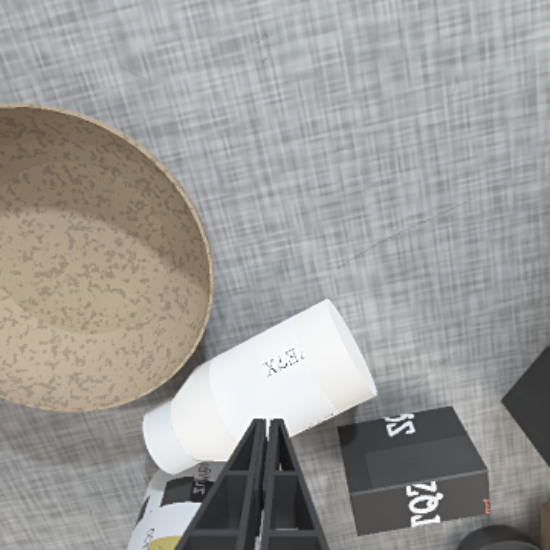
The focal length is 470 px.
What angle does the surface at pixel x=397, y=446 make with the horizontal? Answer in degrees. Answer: roughly 90 degrees
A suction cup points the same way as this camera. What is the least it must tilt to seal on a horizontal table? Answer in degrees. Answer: roughly 20 degrees
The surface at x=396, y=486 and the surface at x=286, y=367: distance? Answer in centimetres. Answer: roughly 7 cm
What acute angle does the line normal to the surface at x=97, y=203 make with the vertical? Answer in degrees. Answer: roughly 0 degrees
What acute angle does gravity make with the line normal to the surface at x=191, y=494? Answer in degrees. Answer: roughly 90 degrees
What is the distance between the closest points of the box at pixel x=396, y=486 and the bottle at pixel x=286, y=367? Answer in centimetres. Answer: roughly 3 cm
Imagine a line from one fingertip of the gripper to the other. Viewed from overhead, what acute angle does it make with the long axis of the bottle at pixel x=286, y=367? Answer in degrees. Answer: roughly 29 degrees
